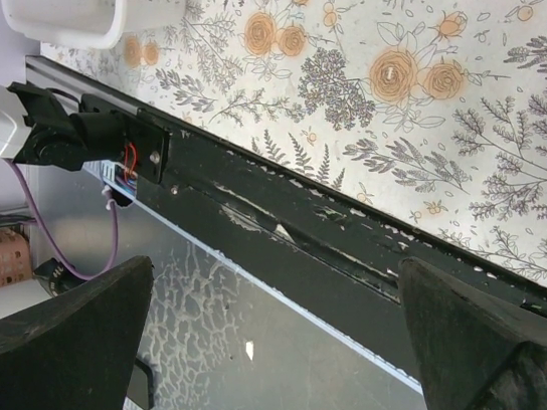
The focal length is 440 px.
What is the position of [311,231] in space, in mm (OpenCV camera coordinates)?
(37, 26, 423)

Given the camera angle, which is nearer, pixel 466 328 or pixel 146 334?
pixel 466 328

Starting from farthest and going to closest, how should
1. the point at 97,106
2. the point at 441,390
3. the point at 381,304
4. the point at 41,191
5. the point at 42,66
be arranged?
the point at 41,191
the point at 42,66
the point at 97,106
the point at 381,304
the point at 441,390

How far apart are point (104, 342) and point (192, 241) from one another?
17.15 inches

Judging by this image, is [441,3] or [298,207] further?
[298,207]

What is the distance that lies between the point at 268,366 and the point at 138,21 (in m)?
0.389

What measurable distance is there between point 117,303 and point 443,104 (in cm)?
28.9

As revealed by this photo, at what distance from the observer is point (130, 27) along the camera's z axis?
1.372ft

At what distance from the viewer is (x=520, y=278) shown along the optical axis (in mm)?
311

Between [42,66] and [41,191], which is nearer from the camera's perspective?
[42,66]

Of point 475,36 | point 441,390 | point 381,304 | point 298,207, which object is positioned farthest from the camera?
point 298,207

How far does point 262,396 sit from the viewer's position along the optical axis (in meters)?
0.504

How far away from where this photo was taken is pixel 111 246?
667 mm

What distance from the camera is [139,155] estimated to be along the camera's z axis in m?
0.568

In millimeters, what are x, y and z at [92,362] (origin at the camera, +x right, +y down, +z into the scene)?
(-43, 37, 102)

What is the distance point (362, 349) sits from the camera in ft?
1.330

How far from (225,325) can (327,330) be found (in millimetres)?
149

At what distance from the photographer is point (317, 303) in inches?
16.90

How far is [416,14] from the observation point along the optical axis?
0.329 metres

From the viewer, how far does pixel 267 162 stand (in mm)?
453

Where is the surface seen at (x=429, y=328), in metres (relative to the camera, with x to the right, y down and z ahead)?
(0.043, 0.034, 0.118)

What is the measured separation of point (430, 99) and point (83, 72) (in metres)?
0.518

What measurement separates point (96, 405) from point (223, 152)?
393mm
